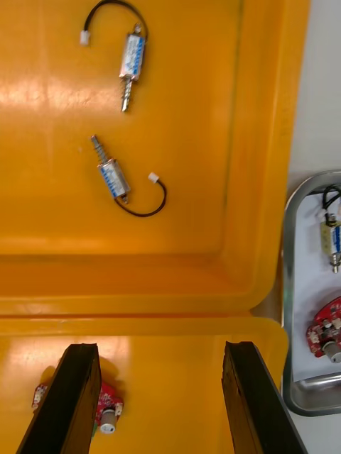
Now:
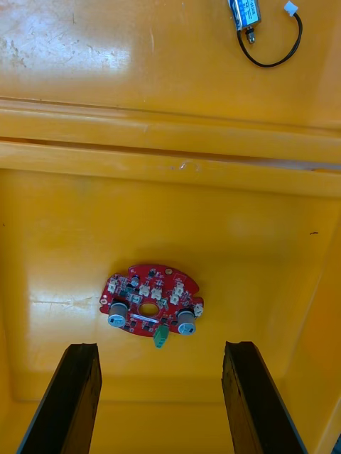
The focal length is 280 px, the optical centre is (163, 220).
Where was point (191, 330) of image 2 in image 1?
[112, 430]
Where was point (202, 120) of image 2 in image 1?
[97, 260]
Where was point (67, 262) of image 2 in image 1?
out of view
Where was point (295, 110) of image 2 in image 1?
[174, 244]
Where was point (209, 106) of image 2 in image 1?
[103, 248]
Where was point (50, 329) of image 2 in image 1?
out of view
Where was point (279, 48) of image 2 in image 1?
[151, 203]
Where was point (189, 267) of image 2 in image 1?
[108, 371]
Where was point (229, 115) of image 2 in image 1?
[120, 253]
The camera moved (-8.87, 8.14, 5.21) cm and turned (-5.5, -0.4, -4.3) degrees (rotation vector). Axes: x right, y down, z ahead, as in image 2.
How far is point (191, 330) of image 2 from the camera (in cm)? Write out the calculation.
In image 1: (112, 430)
Lens distortion: too large to triangulate
Depth ≈ 24.9 cm
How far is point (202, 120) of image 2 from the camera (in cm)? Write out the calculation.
In image 1: (97, 260)
Lens distortion: small
With the camera's turn undone = (97, 260) rotated by (5.5, 0.4, 4.3) degrees = (98, 228)
Disparity in y = 228 − 120 = 108 px
Pixels from centre = 228 − 220 = 8 px
Depth = (focal length × move down − pixels from centre × move ahead) ÷ disparity = (280 × 8.14 − 8 × 5.21) ÷ 108 = (2279.2 − 41.68) ÷ 108 = 2237.52 ÷ 108 = 20.7 cm
